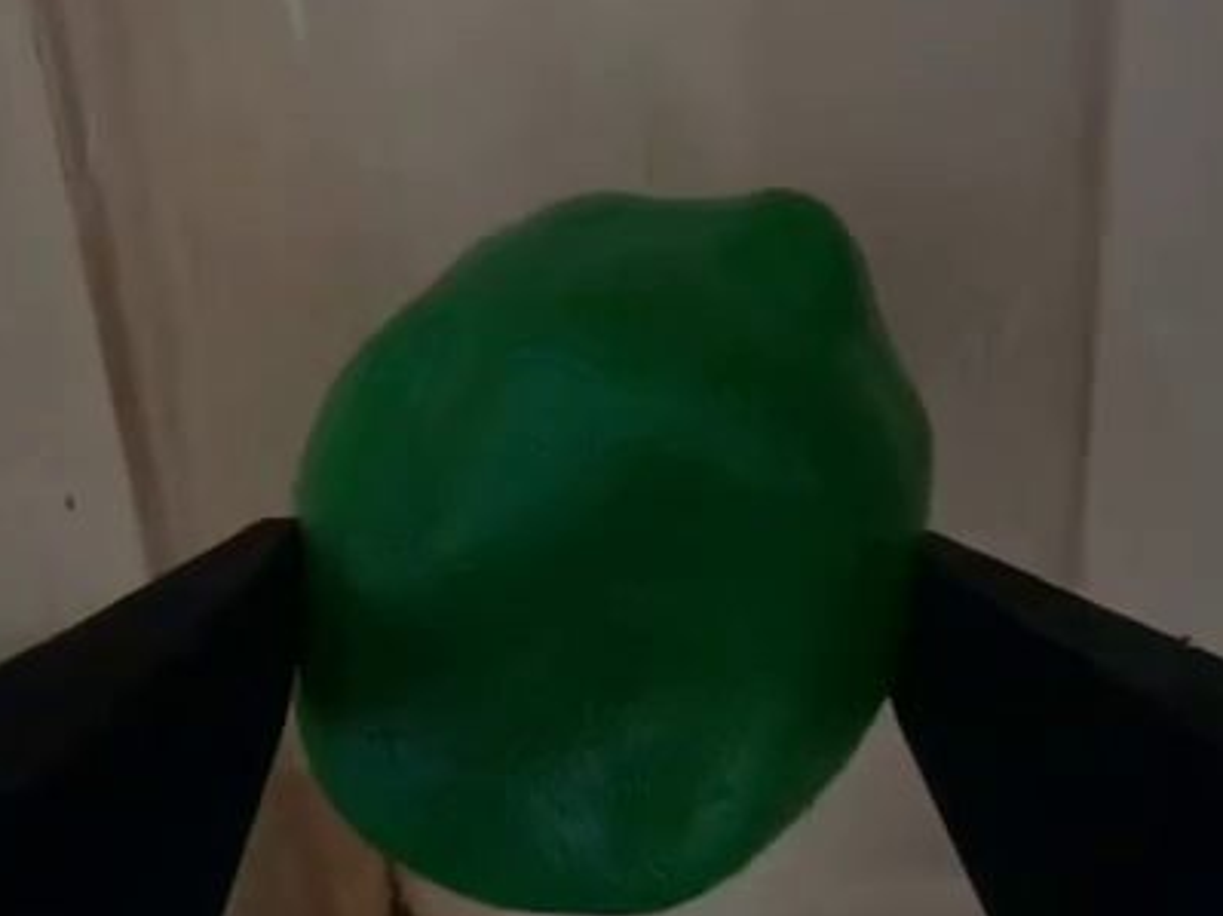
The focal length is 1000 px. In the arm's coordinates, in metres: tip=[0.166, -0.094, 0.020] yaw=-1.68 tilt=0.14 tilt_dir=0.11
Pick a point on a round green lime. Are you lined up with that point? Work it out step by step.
Round green lime: pixel (605, 549)
Going straight down, the gripper lands at: (604, 577)
Error right in the image ≈ -0.001 m
Error up in the image ≈ 0.011 m
Image right, in the arm's axes = (cos(yaw), sin(yaw)) = (cos(-1.68), sin(-1.68)) = (-0.109, -0.994)
Image up, in the arm's axes = (-sin(yaw), cos(yaw)) = (0.994, -0.109)
Move = error right · image right + error up · image up = -0.001 · (-0.109, -0.994) + 0.011 · (0.994, -0.109) = (0.011, 0.000) m
Goal = tip + move = (0.166, -0.094) + (0.011, 0.000) = (0.177, -0.094) m
Distance to move = √(0.011² + 0.000²) = 0.011 m
Lined up (within 0.02 m)? 0.011 < 0.02, so yes
